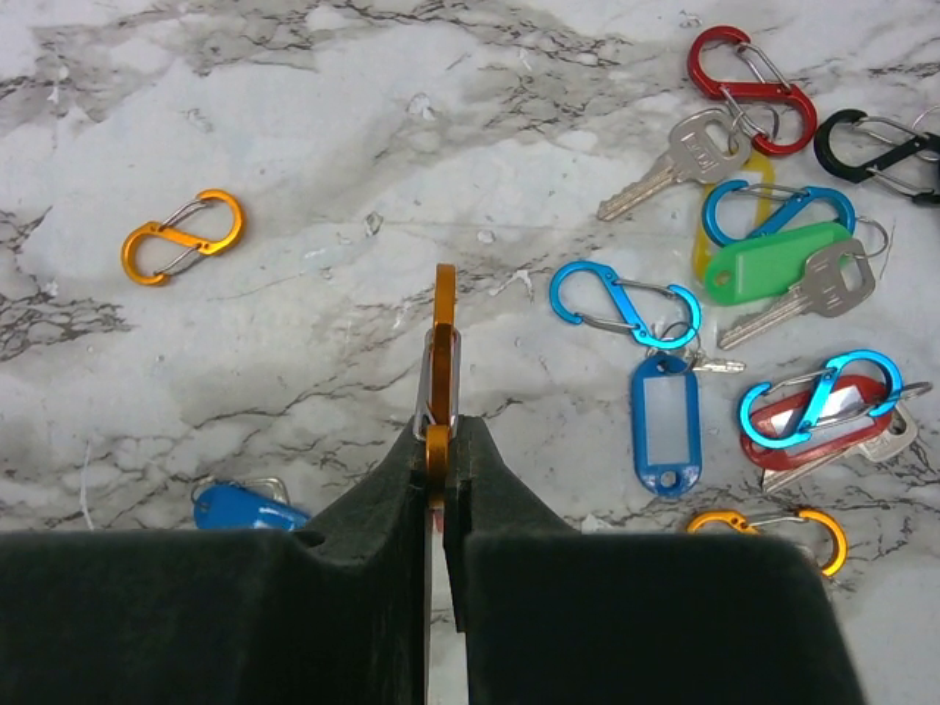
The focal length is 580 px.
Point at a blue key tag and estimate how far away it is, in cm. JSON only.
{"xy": [664, 388], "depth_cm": 19.7}
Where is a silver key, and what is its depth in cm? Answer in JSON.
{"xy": [824, 294], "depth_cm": 19.0}
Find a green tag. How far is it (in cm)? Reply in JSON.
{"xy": [758, 268], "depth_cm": 18.7}
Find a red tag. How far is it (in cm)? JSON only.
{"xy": [854, 389], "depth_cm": 19.0}
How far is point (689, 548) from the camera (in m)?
0.033
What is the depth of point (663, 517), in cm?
20.0
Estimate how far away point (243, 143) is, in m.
0.215
